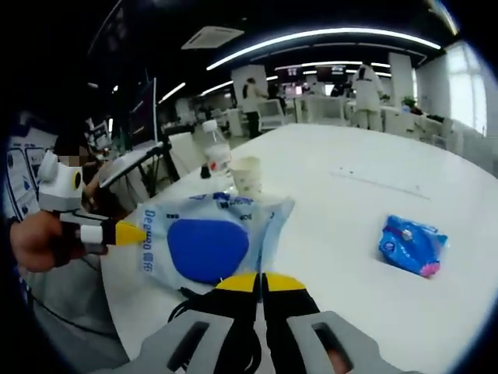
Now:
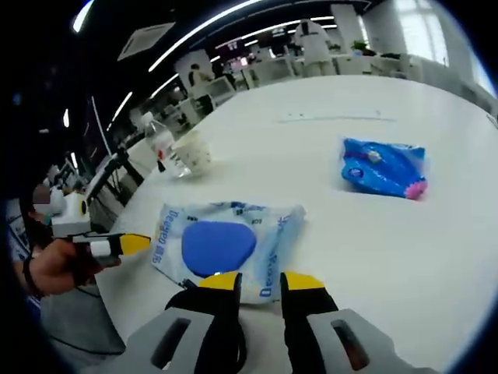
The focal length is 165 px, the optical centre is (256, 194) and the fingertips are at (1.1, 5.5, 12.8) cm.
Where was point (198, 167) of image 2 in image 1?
[247, 192]
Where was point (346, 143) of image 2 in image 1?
[389, 219]
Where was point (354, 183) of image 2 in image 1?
[385, 255]
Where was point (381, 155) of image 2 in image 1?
[412, 235]
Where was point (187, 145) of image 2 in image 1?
[246, 171]
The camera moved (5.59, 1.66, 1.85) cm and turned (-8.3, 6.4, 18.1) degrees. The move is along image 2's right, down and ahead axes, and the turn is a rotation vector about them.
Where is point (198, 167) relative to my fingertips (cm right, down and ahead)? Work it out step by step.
Match in image 1: (247, 192)
Lens distortion: too large to triangulate
Depth by eye ≈ 31.8 cm
Right of the camera ≈ -12.0 cm
Down from the camera ≈ -5.6 cm
Offset = (right, down, depth) − fingertips = (-12.0, -5.6, 31.8) − (1.1, 5.5, 12.8) = (-13.1, -11.1, 19.0) cm
Is that point where the fingertips would close? no
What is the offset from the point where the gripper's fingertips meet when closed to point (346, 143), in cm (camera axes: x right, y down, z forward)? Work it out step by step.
Match in image 1: (389, 219)
Lens distortion: too large to triangulate
Depth by eye ≈ 19.0 cm
Right of the camera ≈ 12.0 cm
Down from the camera ≈ -6.8 cm
Offset = (right, down, depth) − fingertips = (12.0, -6.8, 19.0) − (1.1, 5.5, 12.8) = (10.9, -12.3, 6.2) cm
Is that point where the fingertips would close? no
